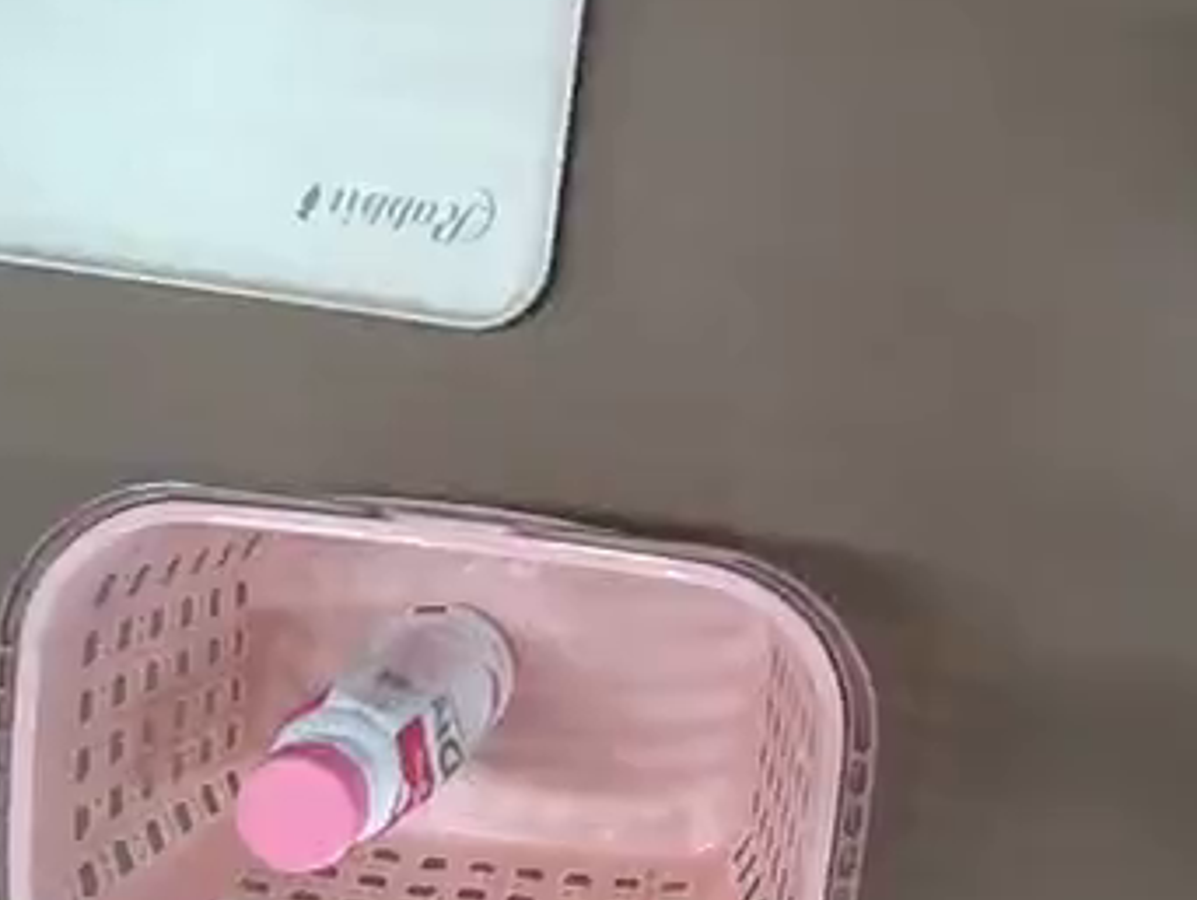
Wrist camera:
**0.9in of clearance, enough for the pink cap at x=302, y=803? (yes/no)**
No

